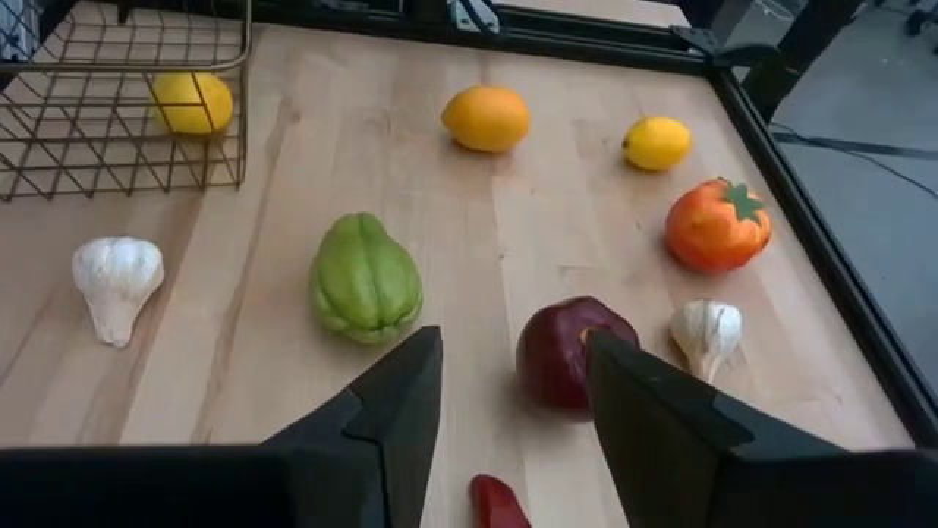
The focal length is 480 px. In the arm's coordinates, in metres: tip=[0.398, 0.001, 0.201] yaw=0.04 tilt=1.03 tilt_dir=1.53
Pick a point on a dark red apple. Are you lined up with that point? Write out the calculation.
Dark red apple: pixel (564, 352)
Spot straight below the gripper: (446, 521)
Offset right in the image ≈ 0.056 m
Offset up in the image ≈ 0.071 m
Image right, in the arm's axes = (cos(yaw), sin(yaw)) = (cos(0.04), sin(0.04)) = (0.999, 0.040)
Image up, in the arm's axes = (-sin(yaw), cos(yaw)) = (-0.040, 0.999)
Move = offset right * image right + offset up * image up = 0.056 * (0.999, 0.040) + 0.071 * (-0.040, 0.999) = (0.053, 0.073) m
New position = tip + move = (0.398, 0.001) + (0.053, 0.073) = (0.451, 0.074) m
Distance to move = sqrt(0.053^2 + 0.073^2) = 0.090 m
Lined up (within 0.02 m)? 0.090 >= 0.02, so no
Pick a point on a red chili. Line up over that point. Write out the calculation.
Red chili: pixel (499, 503)
Spot straight below the gripper: (446, 521)
Offset right in the image ≈ 0.027 m
Offset up in the image ≈ 0.005 m
Image right, in the arm's axes = (cos(yaw), sin(yaw)) = (cos(0.04), sin(0.04)) = (0.999, 0.040)
Image up, in the arm's axes = (-sin(yaw), cos(yaw)) = (-0.040, 0.999)
Move = offset right * image right + offset up * image up = 0.027 * (0.999, 0.040) + 0.005 * (-0.040, 0.999) = (0.027, 0.006) m
New position = tip + move = (0.398, 0.001) + (0.027, 0.006) = (0.425, 0.007) m
Distance to move = sqrt(0.027^2 + 0.006^2) = 0.028 m
Lined up before the move (within 0.02 m)? 0.028 >= 0.02, so no
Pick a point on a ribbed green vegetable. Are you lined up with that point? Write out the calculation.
Ribbed green vegetable: pixel (364, 276)
Spot straight below the gripper: (446, 521)
Offset right in the image ≈ -0.060 m
Offset up in the image ≈ 0.122 m
Image right, in the arm's axes = (cos(yaw), sin(yaw)) = (cos(0.04), sin(0.04)) = (0.999, 0.040)
Image up, in the arm's axes = (-sin(yaw), cos(yaw)) = (-0.040, 0.999)
Move = offset right * image right + offset up * image up = -0.060 * (0.999, 0.040) + 0.122 * (-0.040, 0.999) = (-0.065, 0.119) m
New position = tip + move = (0.398, 0.001) + (-0.065, 0.119) = (0.333, 0.120) m
Distance to move = sqrt((-0.065)^2 + 0.119^2) = 0.136 m
Lined up (within 0.02 m)? 0.136 >= 0.02, so no
